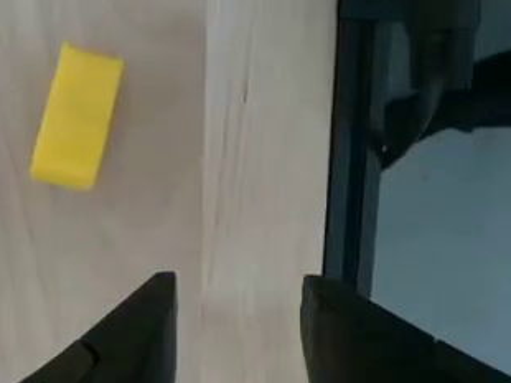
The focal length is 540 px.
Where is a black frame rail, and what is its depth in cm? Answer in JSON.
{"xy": [355, 142], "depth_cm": 18.1}
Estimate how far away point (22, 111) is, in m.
0.16
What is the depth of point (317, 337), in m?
0.09
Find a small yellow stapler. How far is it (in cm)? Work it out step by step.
Pixel: (79, 139)
Endpoints: (61, 185), (94, 52)
Apparent span = sqrt((94 - 61)**2 + (185 - 52)**2) = 137 px
Real span ~ 3.7 cm
Depth = focal length * real span / apparent span = 540 * 3.7 / 137 = 14.6 cm
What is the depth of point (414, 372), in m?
0.06
